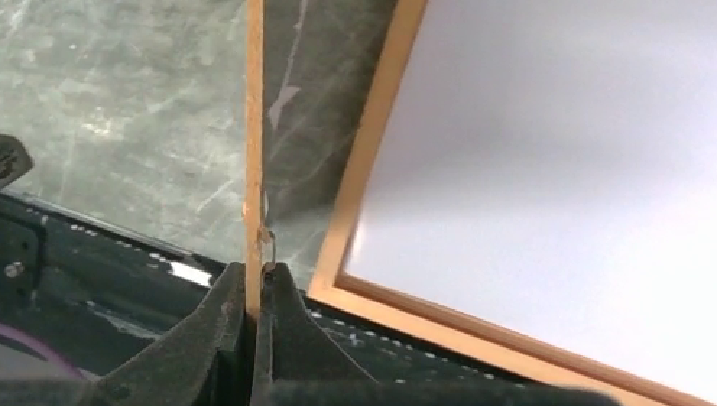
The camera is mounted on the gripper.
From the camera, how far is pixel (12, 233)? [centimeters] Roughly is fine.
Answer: Roughly 44 cm
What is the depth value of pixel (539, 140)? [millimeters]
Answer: Roughly 383 mm
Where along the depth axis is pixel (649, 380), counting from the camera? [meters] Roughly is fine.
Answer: Roughly 0.42 m
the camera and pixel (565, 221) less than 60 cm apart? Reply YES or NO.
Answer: YES
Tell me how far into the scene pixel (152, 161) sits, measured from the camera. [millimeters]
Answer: Roughly 421 mm
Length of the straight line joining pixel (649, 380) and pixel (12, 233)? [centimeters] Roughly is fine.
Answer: Roughly 45 cm
